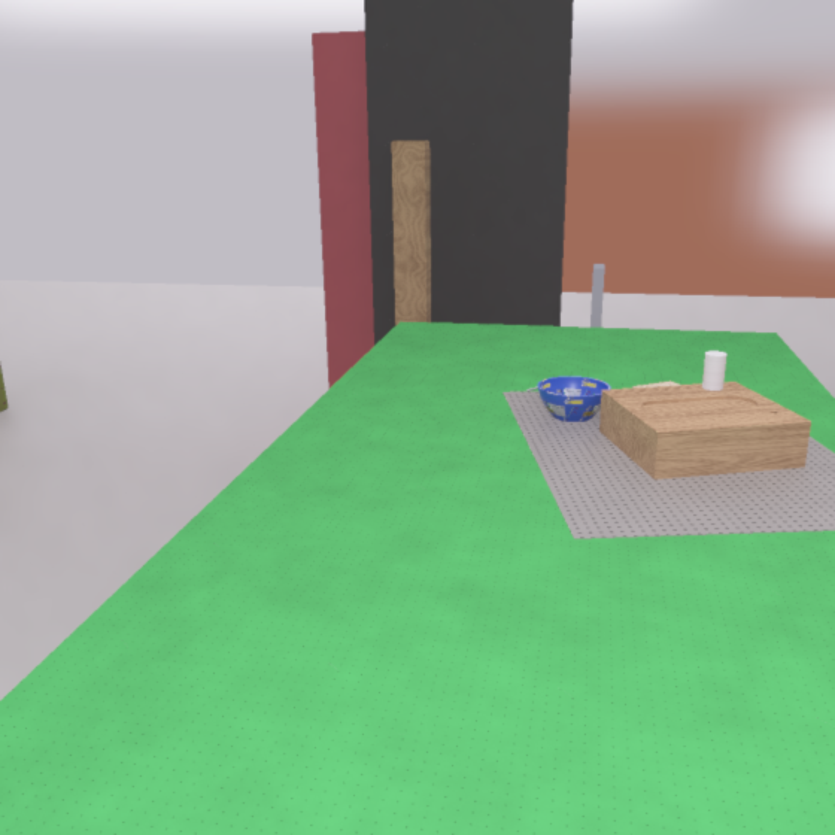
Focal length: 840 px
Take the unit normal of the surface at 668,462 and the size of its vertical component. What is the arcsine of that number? 0 degrees.
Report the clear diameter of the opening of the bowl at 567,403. 0.090 m.
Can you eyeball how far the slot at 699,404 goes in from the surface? 0.004 m.
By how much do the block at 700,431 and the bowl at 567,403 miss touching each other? 0.019 m.
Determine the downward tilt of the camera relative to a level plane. 18 degrees.
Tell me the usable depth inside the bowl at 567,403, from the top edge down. 0.036 m.
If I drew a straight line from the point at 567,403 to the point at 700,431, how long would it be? 0.208 m.
